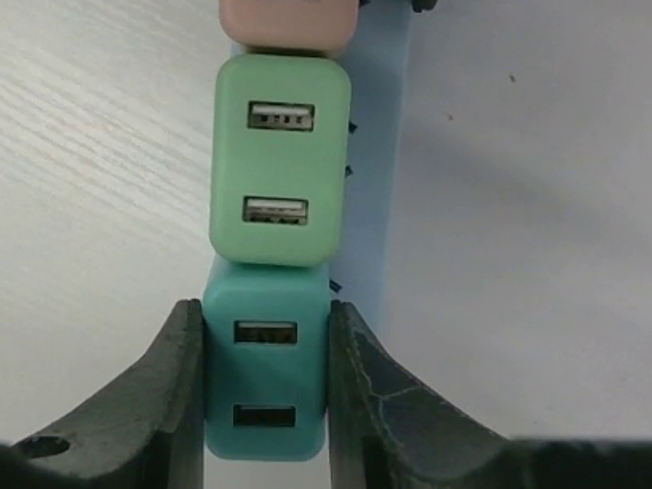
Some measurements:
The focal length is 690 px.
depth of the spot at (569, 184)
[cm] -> 20.9 cm.
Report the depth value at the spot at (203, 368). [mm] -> 117 mm.
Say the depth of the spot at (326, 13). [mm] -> 122 mm.
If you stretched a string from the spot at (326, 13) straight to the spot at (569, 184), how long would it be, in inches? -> 4.5 in.
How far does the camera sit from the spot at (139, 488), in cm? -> 6.2 cm.
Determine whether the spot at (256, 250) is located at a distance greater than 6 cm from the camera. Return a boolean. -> True
